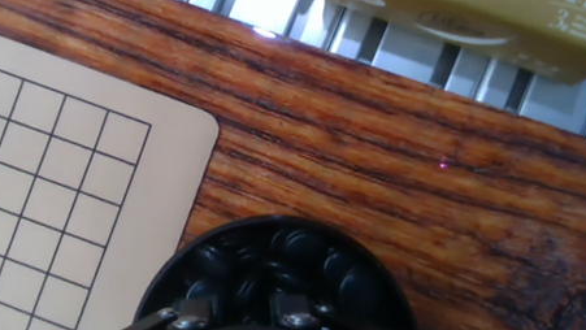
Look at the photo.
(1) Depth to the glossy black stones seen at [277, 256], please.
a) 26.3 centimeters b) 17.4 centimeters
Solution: a)
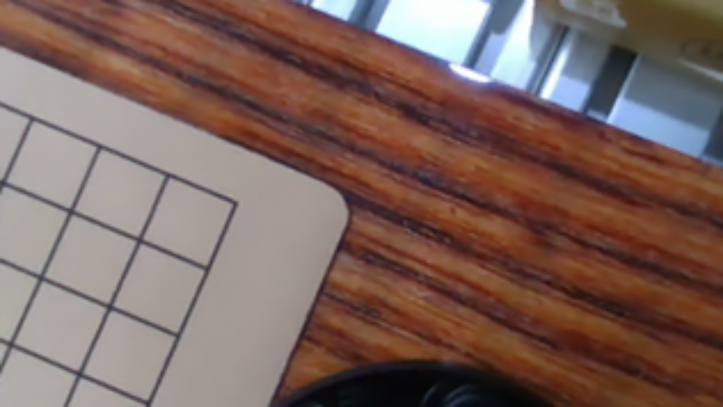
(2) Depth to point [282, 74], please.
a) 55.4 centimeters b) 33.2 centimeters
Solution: b)
